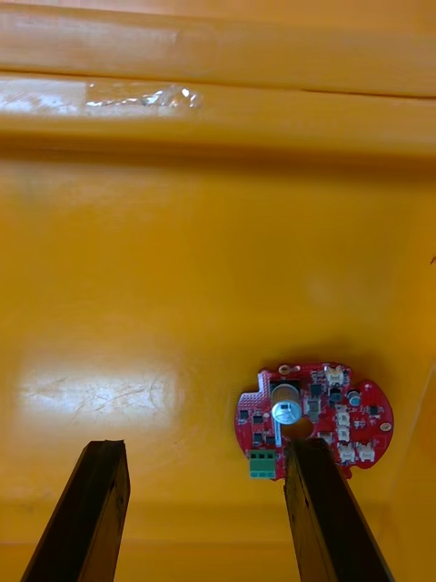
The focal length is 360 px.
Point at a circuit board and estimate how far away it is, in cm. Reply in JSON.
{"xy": [316, 420], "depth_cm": 20.1}
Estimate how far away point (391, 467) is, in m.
0.24
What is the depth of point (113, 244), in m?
0.18
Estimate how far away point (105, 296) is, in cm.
18.7
